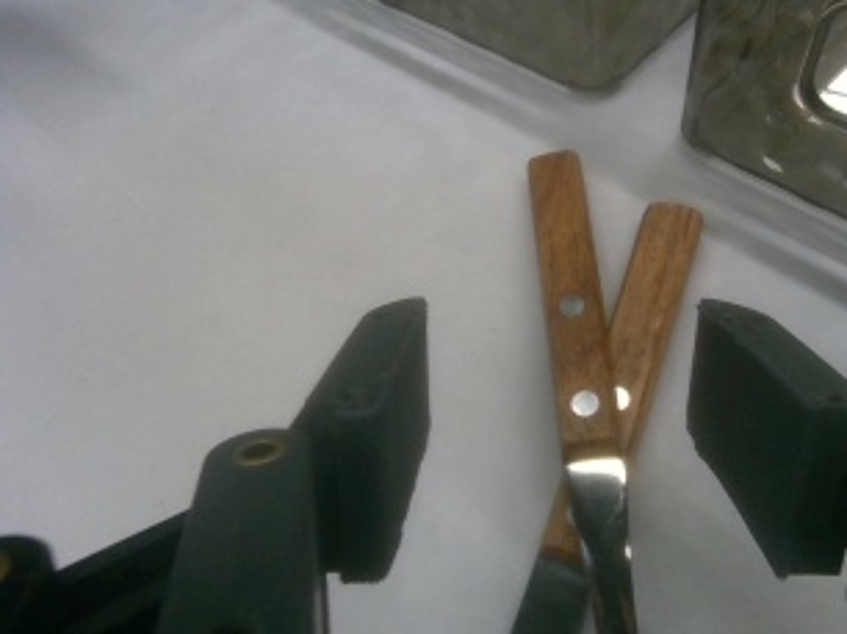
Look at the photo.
[request] Ignore everything else; how wide is the wooden handle @ (x=568, y=281), in cm?
[reply] Approx. 1.3 cm.
